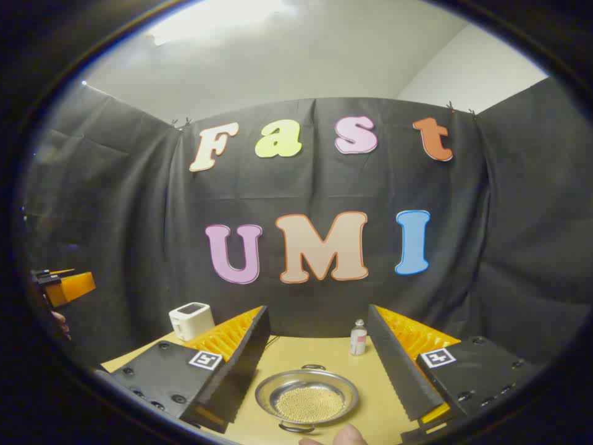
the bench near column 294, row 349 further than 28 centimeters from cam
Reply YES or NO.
YES
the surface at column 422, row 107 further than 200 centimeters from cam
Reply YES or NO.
NO
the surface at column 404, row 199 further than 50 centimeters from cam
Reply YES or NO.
YES
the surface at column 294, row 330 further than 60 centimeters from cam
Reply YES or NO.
YES
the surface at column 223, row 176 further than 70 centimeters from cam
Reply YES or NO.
YES
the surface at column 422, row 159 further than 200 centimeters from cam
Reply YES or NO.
NO
